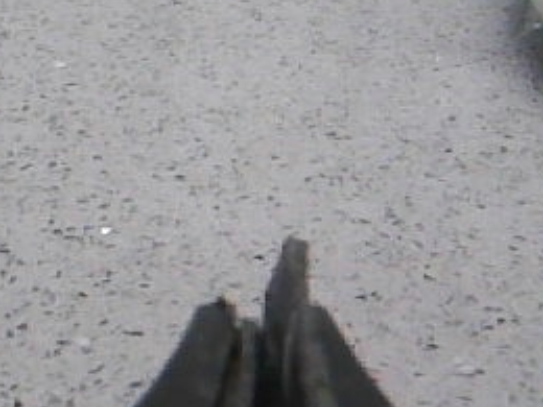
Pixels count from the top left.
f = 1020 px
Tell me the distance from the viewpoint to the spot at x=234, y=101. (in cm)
30.2 centimetres

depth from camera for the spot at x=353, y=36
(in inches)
13.9 inches

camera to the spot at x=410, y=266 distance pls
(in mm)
243 millimetres

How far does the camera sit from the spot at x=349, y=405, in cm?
9.6 centimetres

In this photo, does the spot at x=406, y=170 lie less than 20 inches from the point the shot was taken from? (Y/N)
Y

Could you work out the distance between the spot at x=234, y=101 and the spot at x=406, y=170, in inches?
2.2 inches

